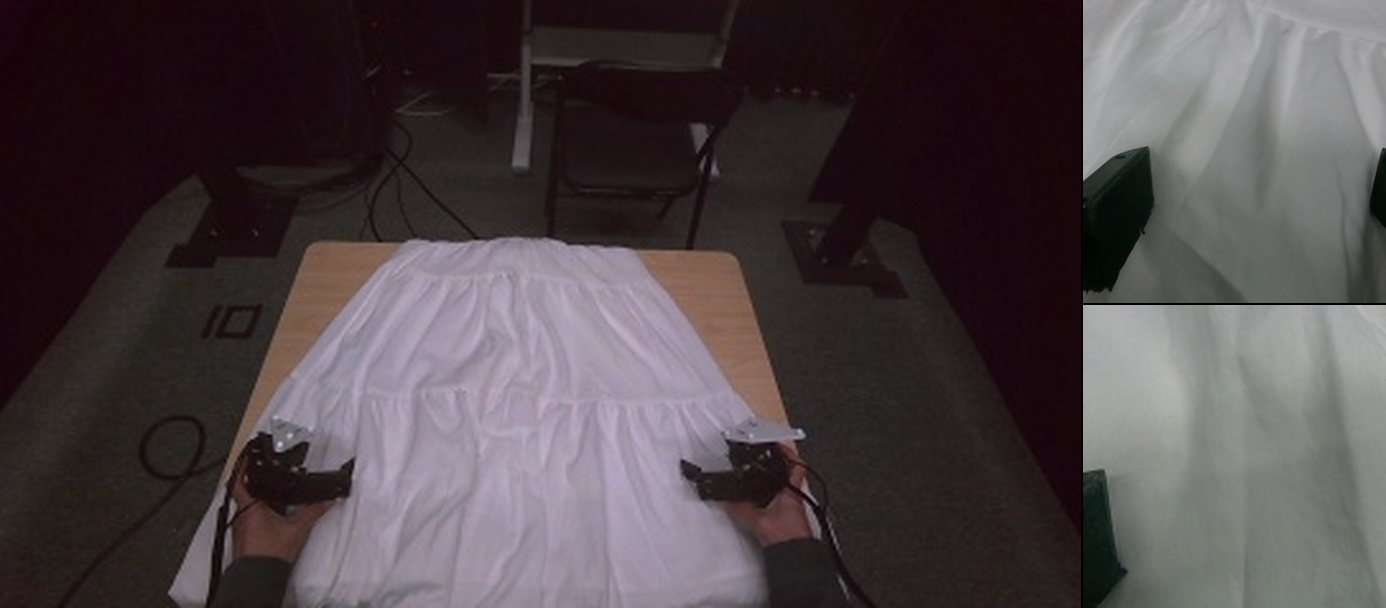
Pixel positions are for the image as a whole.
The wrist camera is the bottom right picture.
The surface at (1305,501) sits 104 mm from the camera.
The surface at (1229,525) sits 105 mm from the camera.
The surface at (1141,525) sits 112 mm from the camera.
The surface at (1241,537) sits 102 mm from the camera.
The surface at (1360,511) sits 96 mm from the camera.
